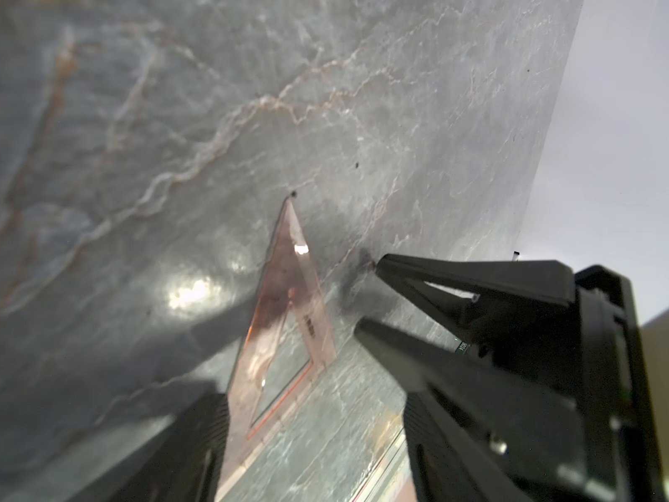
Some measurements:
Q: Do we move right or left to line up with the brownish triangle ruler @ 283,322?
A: left
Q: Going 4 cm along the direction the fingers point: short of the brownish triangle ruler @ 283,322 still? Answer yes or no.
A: no
